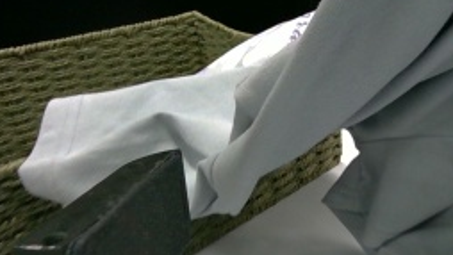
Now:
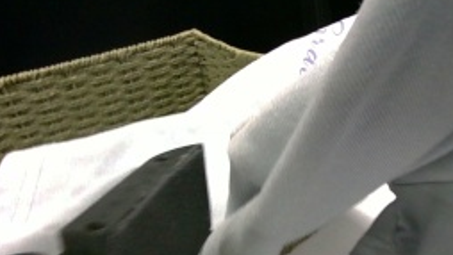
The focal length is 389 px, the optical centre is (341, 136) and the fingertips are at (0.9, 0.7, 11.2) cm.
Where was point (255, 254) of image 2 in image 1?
[248, 169]
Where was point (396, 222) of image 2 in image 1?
[360, 172]
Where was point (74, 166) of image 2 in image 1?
[104, 112]
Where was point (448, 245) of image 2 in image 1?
[396, 185]
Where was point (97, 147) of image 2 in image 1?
[122, 98]
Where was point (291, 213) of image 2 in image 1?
[274, 142]
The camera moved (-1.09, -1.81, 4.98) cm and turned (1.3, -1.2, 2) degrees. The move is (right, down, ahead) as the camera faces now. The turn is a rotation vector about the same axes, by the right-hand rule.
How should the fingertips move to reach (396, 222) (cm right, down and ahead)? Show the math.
In image 1: (360, 172)
Lens distortion: small
Corrected for the turn = (360, 172) rotated by (-1.3, 1.2, -2) degrees = (370, 180)
Shift in y = 180 - 222 = -42 px
Pixels from centre = 180 - 136 = 44 px
Depth = (focal length * move down - pixels from centre * move ahead) / shift = (389 * (-1.81) - 44 * 4.98) / (-42) = (-704.09 - 219.12) / (-42) = -923.21 / (-42) = 22.0 cm
Right of the camera = (x - centre x) * depth / focal length = (396 - 341) * 22.0 / 389 = 3.1 cm
Down from the camera = (y - centre y) * depth / focal length = (222 - 136) * 22.0 / 389 = 4.9 cm
From the fingertips = (right, down, depth) - fingertips = (3.1, 4.9, 22.0) - (0.9, 0.7, 11.2) = (2.2, 4.2, 10.8) cm
Between the fingers? no
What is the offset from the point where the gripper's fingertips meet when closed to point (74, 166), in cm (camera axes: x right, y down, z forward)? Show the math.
In image 1: (104, 112)
Lens distortion: small
Corrected for the turn = (104, 112) rotated by (-1.3, 1.2, -2) degrees = (115, 129)
Shift in x = 115 - 74 = 41 px
Pixels from centre = 115 - 341 = -226 px
Depth = (focal length * move right - pixels from centre * move ahead) / shift = (389 * (-1.09) - (-226) * 4.98) / 41 = (-424.01 - (-1125.48)) / 41 = 701.47 / 41 = 17.1 cm
Right of the camera ≈ -11.9 cm
Down from the camera ≈ 1.3 cm
From the fingertips = (right, down, depth) - fingertips = (-11.9, 1.3, 17.1) - (0.9, 0.7, 11.2) = (-12.8, 0.6, 5.9) cm
Between the fingers? no
